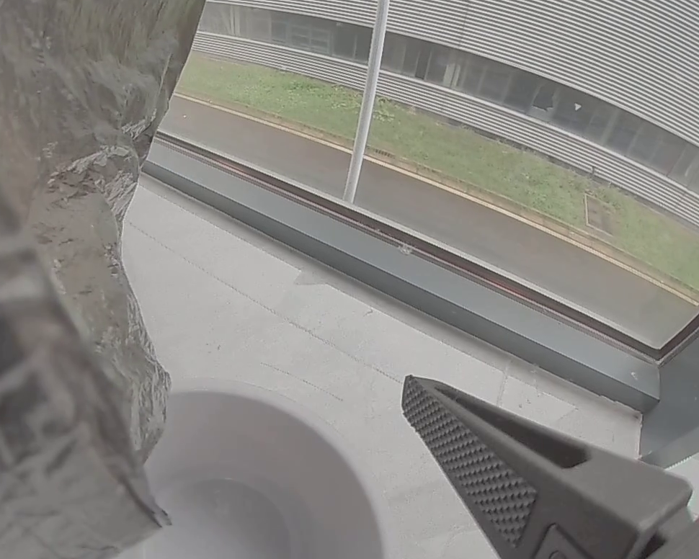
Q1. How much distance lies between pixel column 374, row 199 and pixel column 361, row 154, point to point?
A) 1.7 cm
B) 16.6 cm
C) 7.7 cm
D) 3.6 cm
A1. C

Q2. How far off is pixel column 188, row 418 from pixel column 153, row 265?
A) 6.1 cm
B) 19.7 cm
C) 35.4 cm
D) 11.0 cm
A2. C

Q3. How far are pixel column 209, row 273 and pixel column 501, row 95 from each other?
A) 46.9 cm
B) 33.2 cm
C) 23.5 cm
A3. A

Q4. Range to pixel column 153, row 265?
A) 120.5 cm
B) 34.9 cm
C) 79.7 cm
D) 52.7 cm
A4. D

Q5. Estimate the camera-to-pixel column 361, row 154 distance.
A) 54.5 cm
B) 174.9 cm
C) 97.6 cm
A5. A

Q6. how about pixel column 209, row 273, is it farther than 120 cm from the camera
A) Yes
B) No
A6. B

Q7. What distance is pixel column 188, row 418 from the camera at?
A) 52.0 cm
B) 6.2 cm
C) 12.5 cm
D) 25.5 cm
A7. D

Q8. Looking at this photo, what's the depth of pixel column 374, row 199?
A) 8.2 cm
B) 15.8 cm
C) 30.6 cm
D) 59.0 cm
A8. D

